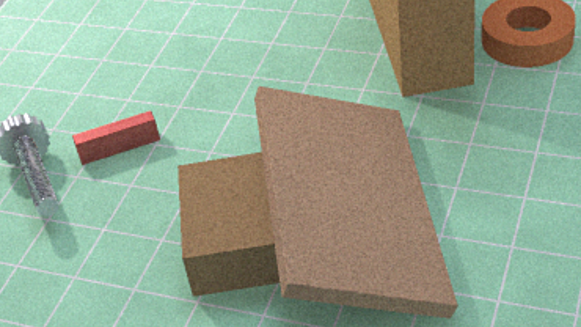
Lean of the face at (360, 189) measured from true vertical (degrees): 66 deg
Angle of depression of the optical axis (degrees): 42 deg
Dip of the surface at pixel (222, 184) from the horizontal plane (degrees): 0 deg
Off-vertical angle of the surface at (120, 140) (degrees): 1 deg
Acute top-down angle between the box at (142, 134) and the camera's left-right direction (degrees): 20 deg
